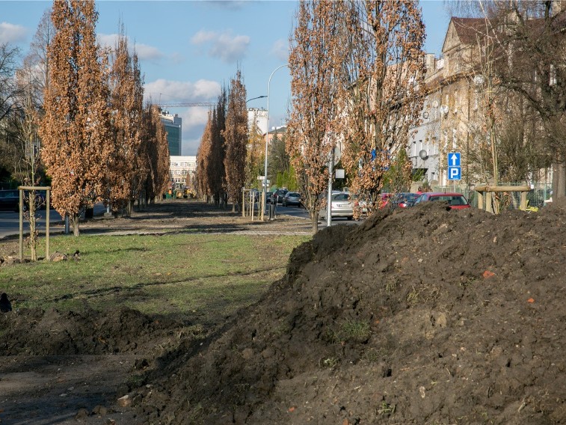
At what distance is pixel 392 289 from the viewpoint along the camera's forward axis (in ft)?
18.5

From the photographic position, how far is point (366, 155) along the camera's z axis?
62.9 feet

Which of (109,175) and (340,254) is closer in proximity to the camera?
(340,254)

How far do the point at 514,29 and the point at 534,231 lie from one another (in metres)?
28.0

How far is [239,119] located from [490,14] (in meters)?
23.2

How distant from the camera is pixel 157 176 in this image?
226ft

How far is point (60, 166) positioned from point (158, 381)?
64.0ft

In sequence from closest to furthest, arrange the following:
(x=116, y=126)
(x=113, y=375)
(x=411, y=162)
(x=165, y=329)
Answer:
(x=113, y=375)
(x=165, y=329)
(x=411, y=162)
(x=116, y=126)

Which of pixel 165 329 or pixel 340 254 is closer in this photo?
pixel 340 254

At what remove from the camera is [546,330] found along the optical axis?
462cm

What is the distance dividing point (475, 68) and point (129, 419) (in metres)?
21.7

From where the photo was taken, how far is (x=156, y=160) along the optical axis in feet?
205

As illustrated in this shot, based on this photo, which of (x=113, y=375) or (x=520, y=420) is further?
(x=113, y=375)

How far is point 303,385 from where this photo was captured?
495 centimetres

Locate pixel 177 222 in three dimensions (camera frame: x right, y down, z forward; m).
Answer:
(-5.27, 0.50, 37.21)

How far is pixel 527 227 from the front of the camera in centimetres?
593

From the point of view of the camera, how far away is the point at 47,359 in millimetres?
7842

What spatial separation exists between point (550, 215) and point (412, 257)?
4.29 feet

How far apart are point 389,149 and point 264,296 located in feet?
42.3

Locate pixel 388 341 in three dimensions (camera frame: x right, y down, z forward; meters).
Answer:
(0.72, 0.89, 5.13)

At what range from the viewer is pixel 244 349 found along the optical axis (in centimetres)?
544

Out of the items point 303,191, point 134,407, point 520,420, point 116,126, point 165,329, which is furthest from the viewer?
point 116,126

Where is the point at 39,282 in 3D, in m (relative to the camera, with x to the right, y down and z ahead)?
(-4.44, 1.27, 13.55)
